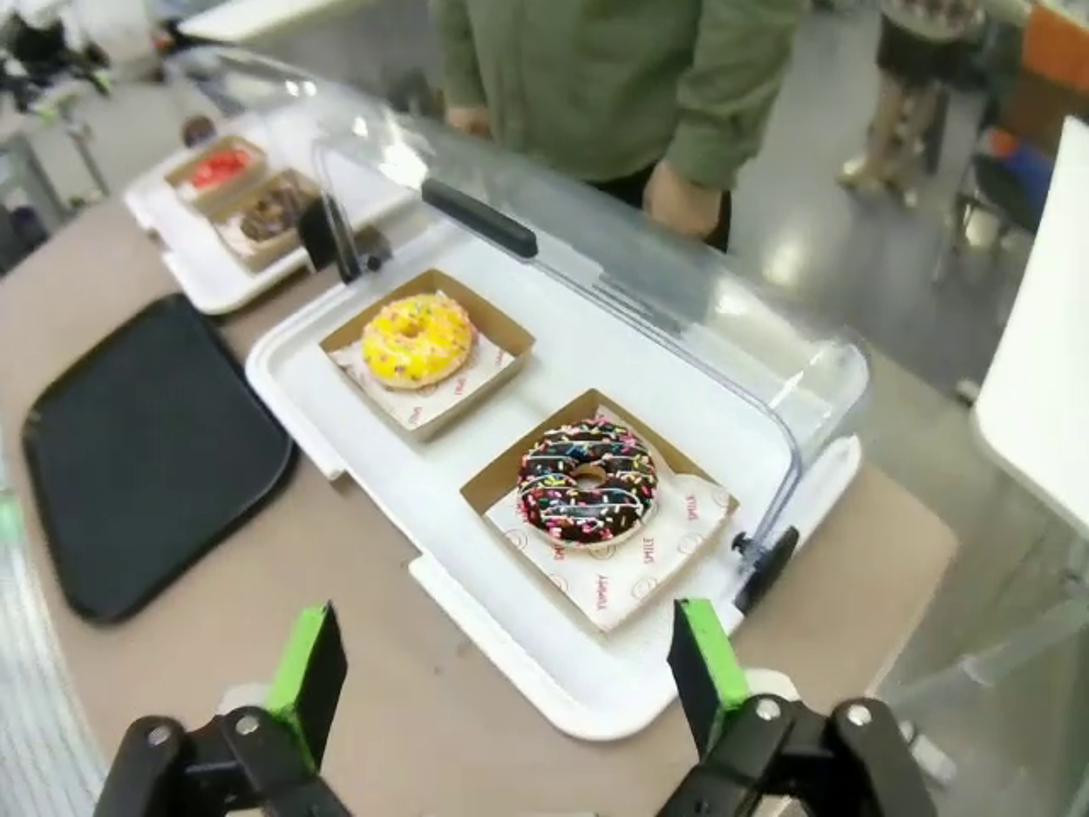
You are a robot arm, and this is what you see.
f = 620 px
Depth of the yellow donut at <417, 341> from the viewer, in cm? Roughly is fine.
It's about 47 centimetres away.

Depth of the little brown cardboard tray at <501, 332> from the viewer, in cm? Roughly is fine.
It's about 50 centimetres away.

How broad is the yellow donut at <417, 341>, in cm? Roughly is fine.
Something like 9 centimetres.

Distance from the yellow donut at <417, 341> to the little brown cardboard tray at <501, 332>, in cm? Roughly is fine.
Best guess: 7 centimetres.

